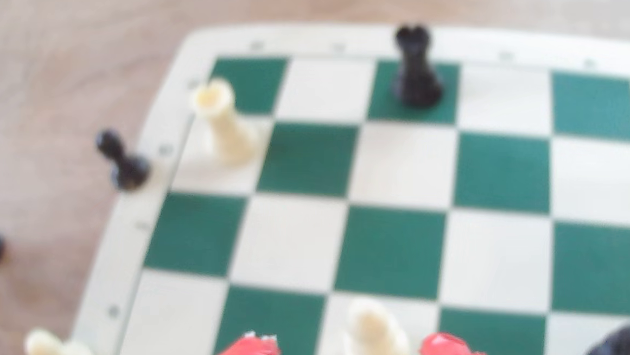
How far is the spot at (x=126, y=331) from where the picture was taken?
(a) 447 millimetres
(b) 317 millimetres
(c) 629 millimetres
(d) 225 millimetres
(d) 225 millimetres
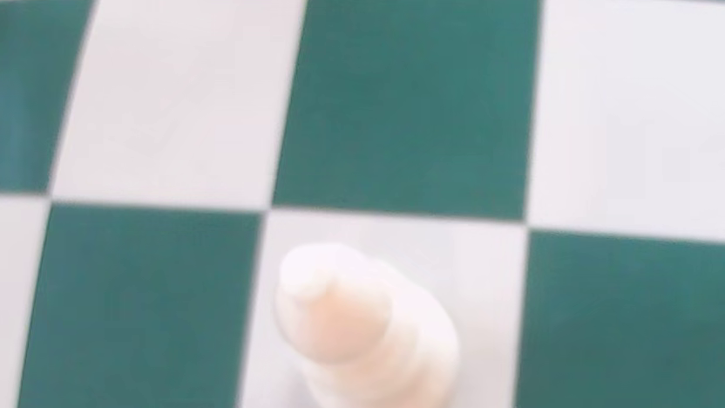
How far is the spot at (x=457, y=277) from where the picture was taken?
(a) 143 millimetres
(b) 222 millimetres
(a) 143 millimetres
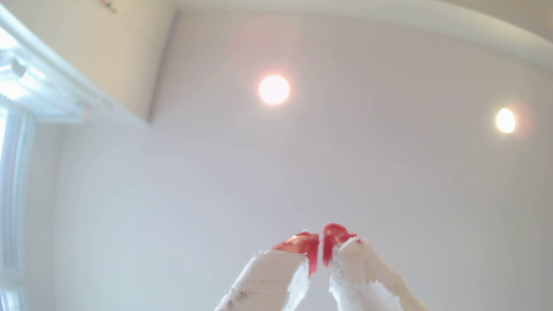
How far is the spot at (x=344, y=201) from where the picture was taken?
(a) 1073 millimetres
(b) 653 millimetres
(a) 1073 millimetres
